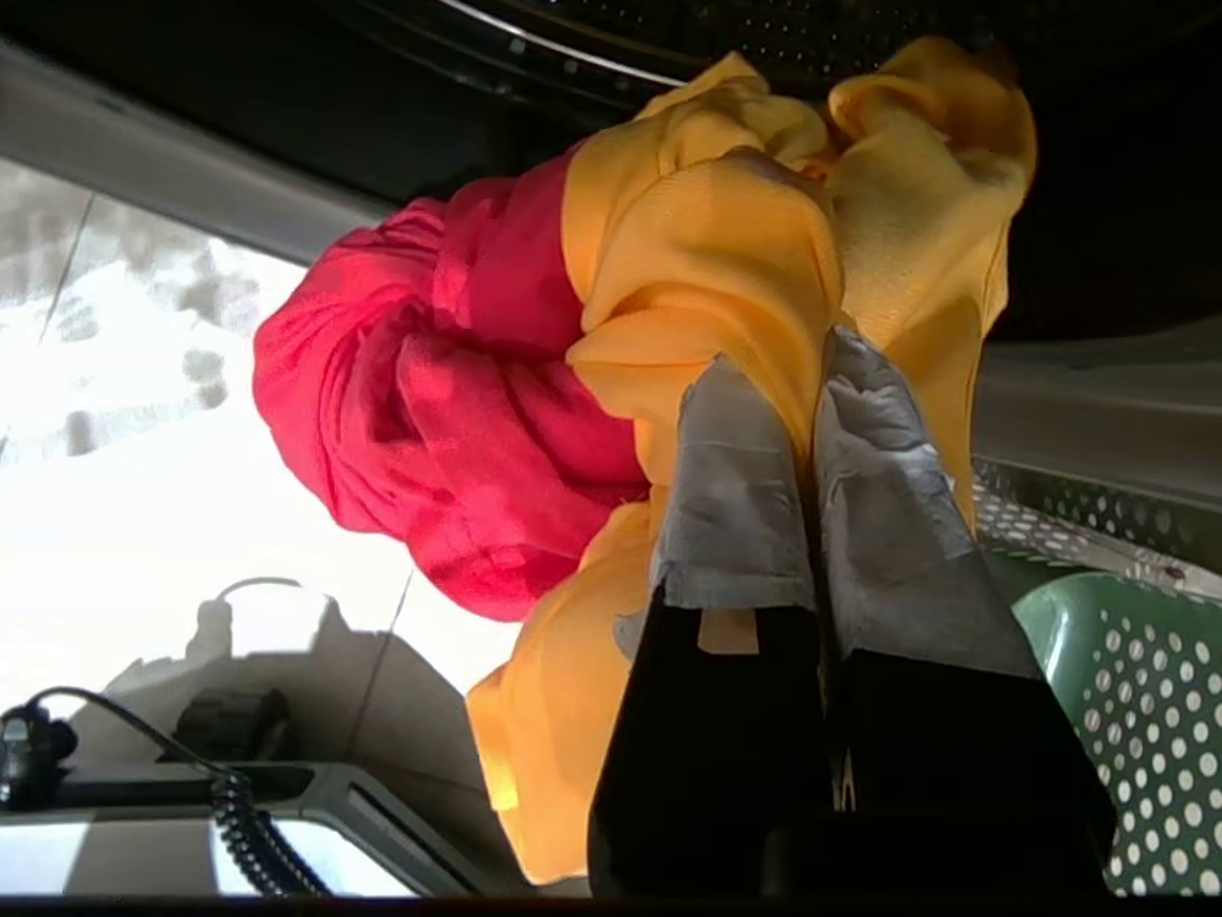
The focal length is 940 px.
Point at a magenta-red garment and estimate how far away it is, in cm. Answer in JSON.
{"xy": [451, 441], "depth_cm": 21.7}
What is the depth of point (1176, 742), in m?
0.705
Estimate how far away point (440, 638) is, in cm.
77.6
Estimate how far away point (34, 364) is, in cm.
73.9
